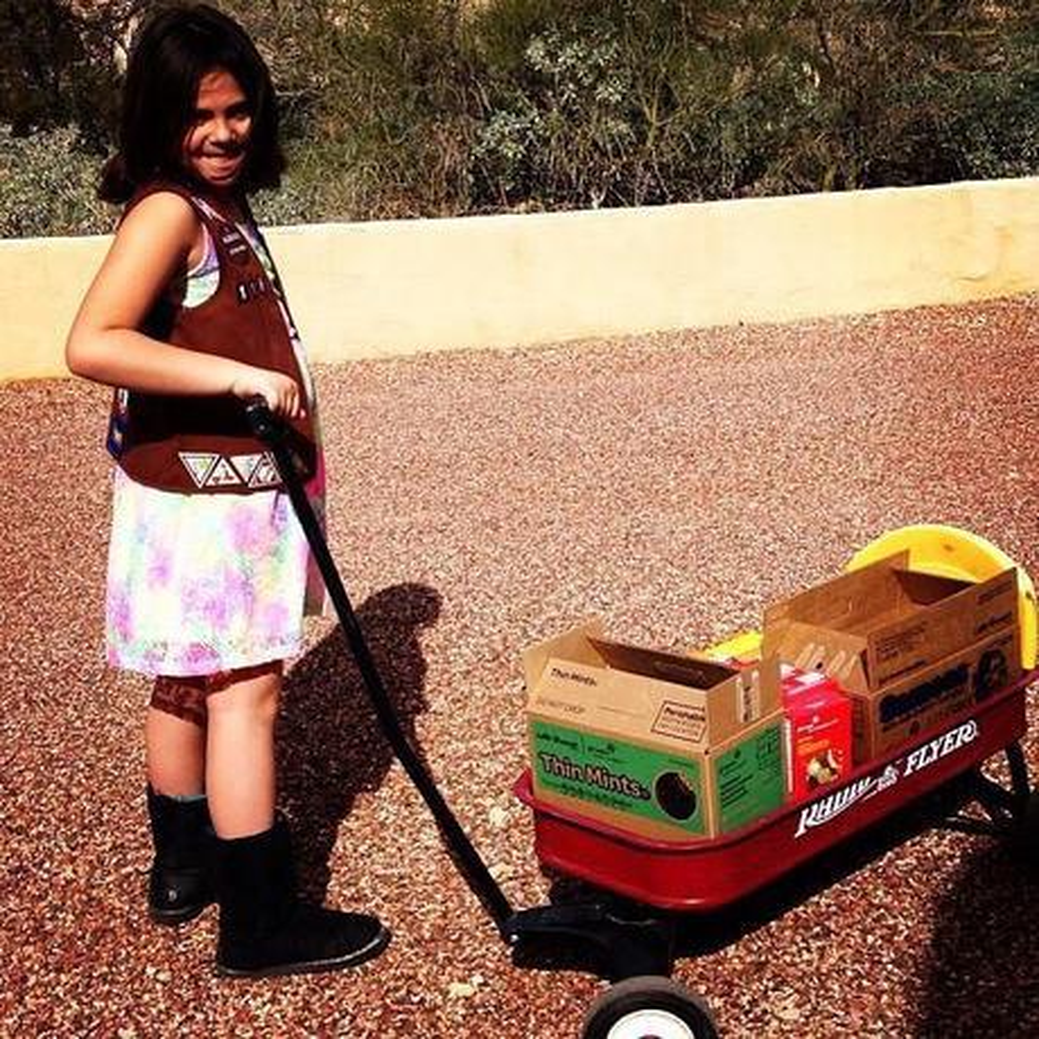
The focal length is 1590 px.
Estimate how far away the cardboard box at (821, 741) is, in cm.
294.7
